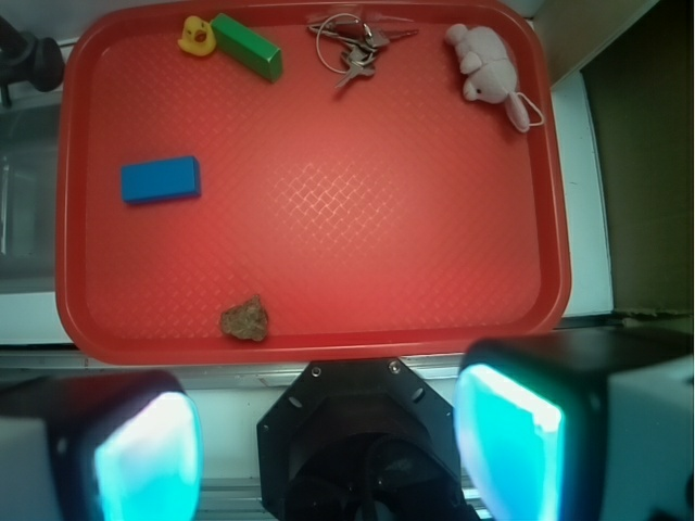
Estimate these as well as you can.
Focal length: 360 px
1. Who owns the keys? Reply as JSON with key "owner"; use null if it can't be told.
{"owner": null}
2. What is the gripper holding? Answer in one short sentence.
The gripper isn't holding anything.
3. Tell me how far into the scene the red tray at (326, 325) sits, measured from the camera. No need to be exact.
Roughly 288 mm.
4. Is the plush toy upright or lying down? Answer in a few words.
Lying down
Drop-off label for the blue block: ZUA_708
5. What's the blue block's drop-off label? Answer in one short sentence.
The blue block's drop-off label is ZUA_708.
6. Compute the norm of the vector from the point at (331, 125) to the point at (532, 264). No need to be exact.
Roughly 206 mm.
